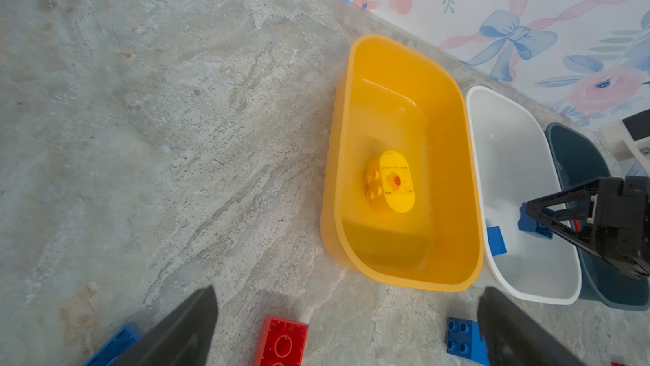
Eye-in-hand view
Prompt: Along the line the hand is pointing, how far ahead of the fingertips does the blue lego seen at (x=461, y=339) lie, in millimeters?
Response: 102 millimeters forward.

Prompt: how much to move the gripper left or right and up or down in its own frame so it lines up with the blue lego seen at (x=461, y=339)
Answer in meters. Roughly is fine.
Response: Move 0.12 meters right and 0.20 meters down.

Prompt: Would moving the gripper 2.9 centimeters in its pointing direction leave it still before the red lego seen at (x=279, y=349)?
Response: Yes

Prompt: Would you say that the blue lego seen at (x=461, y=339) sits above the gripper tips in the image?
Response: No.

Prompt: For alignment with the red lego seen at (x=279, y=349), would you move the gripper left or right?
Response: Easy: left.

